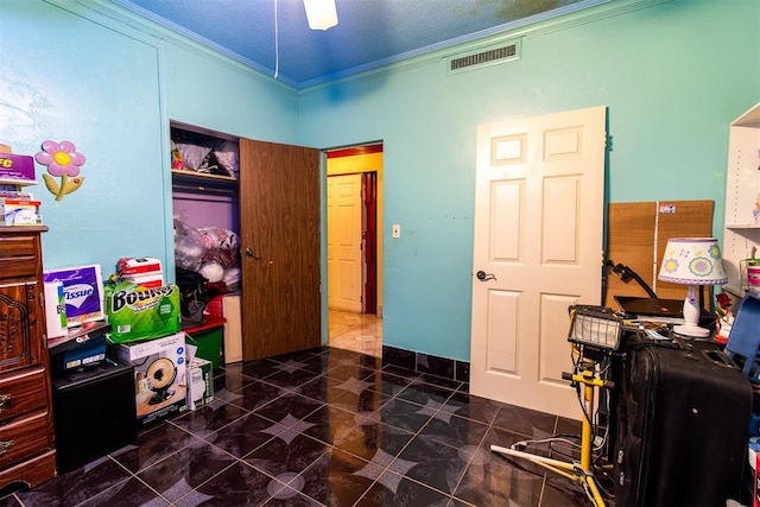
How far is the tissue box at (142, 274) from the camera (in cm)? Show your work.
Edge pixels: (116, 273), (163, 272)
Actual span ≈ 31.5 cm
Apparent span = √((163 − 116)² + (273 − 272)²) = 47 px
Focal length ≈ 340 px
Distance from the camera = focal length × actual span ÷ apparent span = 340 × 31.5 ÷ 47 = 227.9 cm
